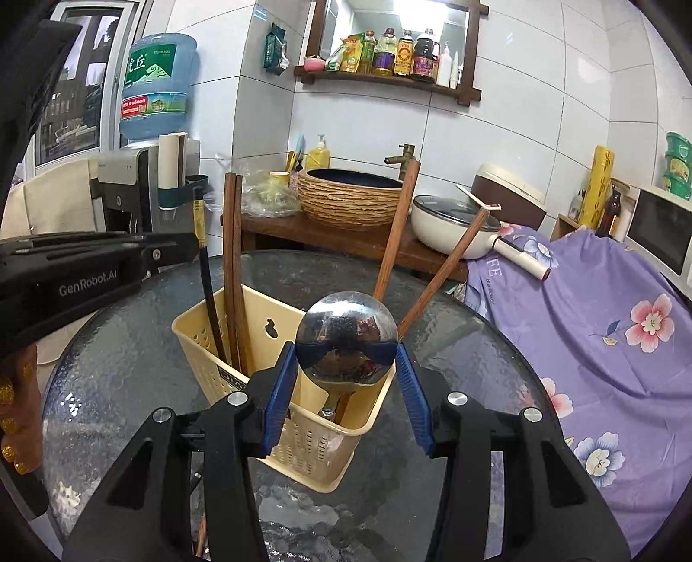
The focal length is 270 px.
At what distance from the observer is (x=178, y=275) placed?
47.5 cm

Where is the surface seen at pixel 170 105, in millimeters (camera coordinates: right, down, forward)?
(-573, -568, 590)

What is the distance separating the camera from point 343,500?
0.620 ft

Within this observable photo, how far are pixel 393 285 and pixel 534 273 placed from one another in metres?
0.392

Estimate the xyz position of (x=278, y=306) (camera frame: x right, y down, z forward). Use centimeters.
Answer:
(-5.1, 2.1, 19.9)

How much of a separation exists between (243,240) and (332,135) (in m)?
0.599

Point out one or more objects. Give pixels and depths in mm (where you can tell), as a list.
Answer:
- round glass table (476, 388)
- steel spoon (346, 337): 115 mm
- cream plastic utensil basket (272, 354)
- purple floral cloth (605, 324)

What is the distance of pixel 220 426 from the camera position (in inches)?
2.46

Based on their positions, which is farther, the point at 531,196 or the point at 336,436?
the point at 531,196

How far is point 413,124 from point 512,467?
1.145m

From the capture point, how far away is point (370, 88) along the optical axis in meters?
0.906

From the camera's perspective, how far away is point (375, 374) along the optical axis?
121 mm

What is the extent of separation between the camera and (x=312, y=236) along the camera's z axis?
0.758 metres

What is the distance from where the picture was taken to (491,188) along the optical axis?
0.776 metres

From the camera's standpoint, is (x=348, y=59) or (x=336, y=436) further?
(x=348, y=59)

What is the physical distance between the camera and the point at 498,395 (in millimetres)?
318

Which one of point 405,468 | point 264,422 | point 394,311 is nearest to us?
point 264,422

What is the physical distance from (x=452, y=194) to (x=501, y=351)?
80.8cm
